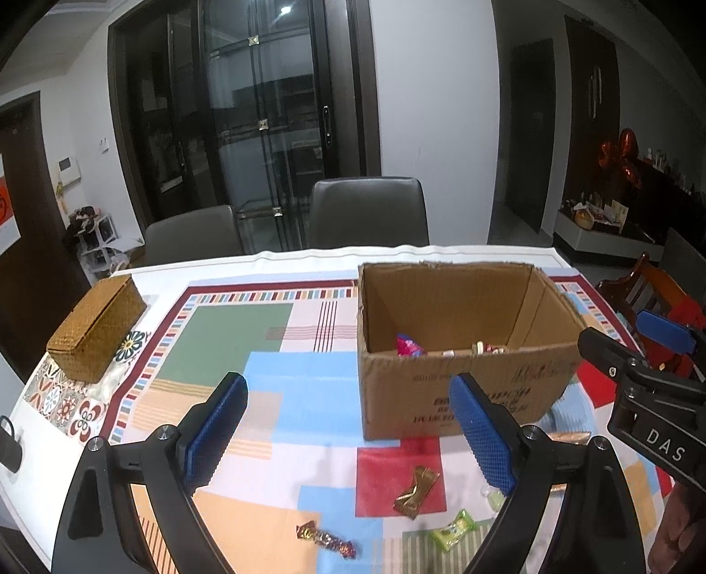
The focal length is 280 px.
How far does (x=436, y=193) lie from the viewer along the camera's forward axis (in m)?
1.29

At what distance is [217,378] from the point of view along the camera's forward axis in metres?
0.37

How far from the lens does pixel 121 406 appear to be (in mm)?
310

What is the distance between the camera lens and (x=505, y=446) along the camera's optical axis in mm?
62

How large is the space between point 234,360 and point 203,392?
0.07 meters

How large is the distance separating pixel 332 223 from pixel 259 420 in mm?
693

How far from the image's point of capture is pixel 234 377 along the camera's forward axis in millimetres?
97

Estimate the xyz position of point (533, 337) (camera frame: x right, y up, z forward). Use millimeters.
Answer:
(240, -65, 310)

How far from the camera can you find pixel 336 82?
1.08 m

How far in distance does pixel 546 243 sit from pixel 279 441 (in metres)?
2.81

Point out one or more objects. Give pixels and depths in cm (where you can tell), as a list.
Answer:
- gold candy (418, 485): 23.0 cm
- woven lidded box (96, 328)
- green candy (453, 529): 18.1 cm
- red twisted candy (326, 538): 18.2 cm
- open cardboard box (409, 395): 22.5 cm
- black clip (2, 443)

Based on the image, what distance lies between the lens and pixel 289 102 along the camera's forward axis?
115.4 centimetres

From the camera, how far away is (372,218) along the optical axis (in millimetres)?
879

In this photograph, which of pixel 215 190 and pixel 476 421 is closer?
pixel 476 421

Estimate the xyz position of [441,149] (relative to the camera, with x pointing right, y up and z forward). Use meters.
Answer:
(0.416, 0.654, 1.158)

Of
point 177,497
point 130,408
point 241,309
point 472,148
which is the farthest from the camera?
point 472,148

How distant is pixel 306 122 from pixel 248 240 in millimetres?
812

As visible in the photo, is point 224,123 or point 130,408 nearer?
point 130,408
